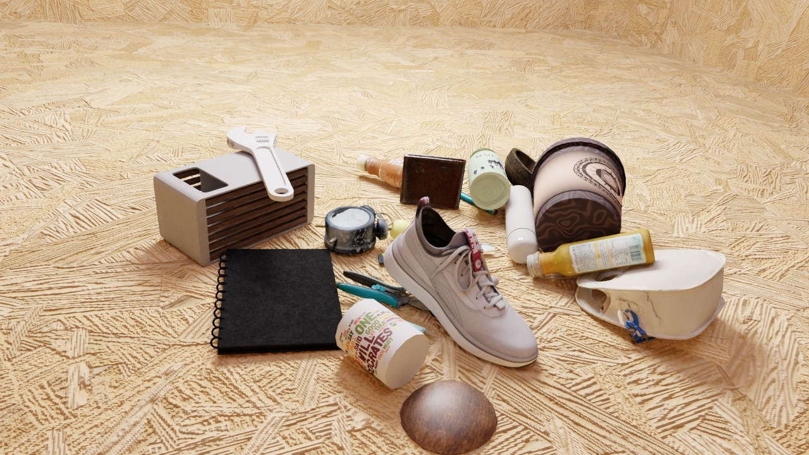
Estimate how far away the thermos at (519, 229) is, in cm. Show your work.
Edge pixels: (515, 185), (524, 263)
Actual size across the line of sight: about 14.4 cm
Apparent size = sqrt((524 - 515)^2 + (263 - 185)^2) = 79 px
Focal length: about 580 px
Depth = focal length * actual size / apparent size = 580 * 14.4 / 79 = 105.7 cm
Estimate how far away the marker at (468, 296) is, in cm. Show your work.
Edge pixels: (429, 297), (505, 299)
Actual size across the line of sight: about 11.2 cm
Apparent size = sqrt((505 - 429)^2 + (299 - 297)^2) = 76 px
Depth = focal length * actual size / apparent size = 580 * 11.2 / 76 = 85.5 cm
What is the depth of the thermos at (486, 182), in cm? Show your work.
Edge pixels: (485, 147), (493, 209)
Actual size across the line of sight: about 12.7 cm
Apparent size = sqrt((493 - 485)^2 + (209 - 147)^2) = 63 px
Depth = focal length * actual size / apparent size = 580 * 12.7 / 63 = 116.9 cm
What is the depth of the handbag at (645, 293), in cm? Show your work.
Edge pixels: (575, 299), (724, 299)
Actual size across the line of sight: about 22.5 cm
Apparent size = 724 - 575 = 149 px
Depth = focal length * actual size / apparent size = 580 * 22.5 / 149 = 87.6 cm
